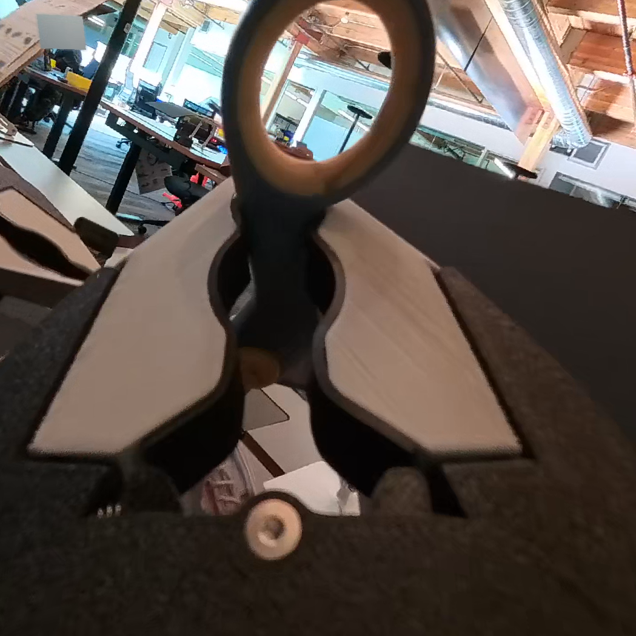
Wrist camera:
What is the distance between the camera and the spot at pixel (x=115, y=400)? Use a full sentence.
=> Seen from the camera, the spot at pixel (x=115, y=400) lies at a depth of 0.072 meters.
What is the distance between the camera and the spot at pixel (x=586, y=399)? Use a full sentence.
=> Seen from the camera, the spot at pixel (x=586, y=399) lies at a depth of 0.077 meters.
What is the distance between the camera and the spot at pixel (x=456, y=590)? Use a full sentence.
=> Seen from the camera, the spot at pixel (x=456, y=590) lies at a depth of 0.055 meters.
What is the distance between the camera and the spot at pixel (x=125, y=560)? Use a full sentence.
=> Seen from the camera, the spot at pixel (x=125, y=560) lies at a depth of 0.055 meters.
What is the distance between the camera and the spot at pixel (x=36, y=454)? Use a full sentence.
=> Seen from the camera, the spot at pixel (x=36, y=454) lies at a depth of 0.066 meters.
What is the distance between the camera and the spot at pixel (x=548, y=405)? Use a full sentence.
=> Seen from the camera, the spot at pixel (x=548, y=405) lies at a depth of 0.076 meters.
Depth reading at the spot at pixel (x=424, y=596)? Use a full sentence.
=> The spot at pixel (x=424, y=596) sits 0.055 meters from the camera.
